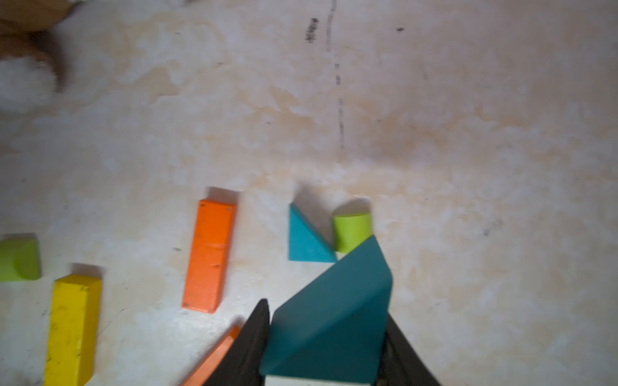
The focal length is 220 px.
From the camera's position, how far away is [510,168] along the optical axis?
0.205m

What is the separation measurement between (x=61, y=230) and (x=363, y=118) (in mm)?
295

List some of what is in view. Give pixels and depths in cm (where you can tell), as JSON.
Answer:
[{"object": "yellow bar", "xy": [71, 327], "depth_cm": 18.8}, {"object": "lime cylinder", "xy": [351, 230], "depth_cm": 18.6}, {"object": "dark teal triangle", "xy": [334, 310]}, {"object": "lighter teal triangle", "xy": [306, 242], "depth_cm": 17.4}]

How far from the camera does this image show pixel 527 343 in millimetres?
209

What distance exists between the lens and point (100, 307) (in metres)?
0.201

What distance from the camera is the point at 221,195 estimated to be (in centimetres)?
20.1

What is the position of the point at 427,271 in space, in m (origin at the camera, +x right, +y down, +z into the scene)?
(0.112, 0.070, 0.205)

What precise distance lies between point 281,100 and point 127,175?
15.5 centimetres

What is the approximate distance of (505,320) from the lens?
0.208 metres

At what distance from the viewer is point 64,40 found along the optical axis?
0.638ft

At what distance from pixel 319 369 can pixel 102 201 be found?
9.20 inches

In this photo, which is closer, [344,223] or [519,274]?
[344,223]

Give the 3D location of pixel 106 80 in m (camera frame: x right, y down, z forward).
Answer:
(-0.184, -0.094, 0.196)

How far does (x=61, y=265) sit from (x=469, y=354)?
0.391m

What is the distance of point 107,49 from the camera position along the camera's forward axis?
0.196 metres

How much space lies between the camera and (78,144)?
0.647 feet
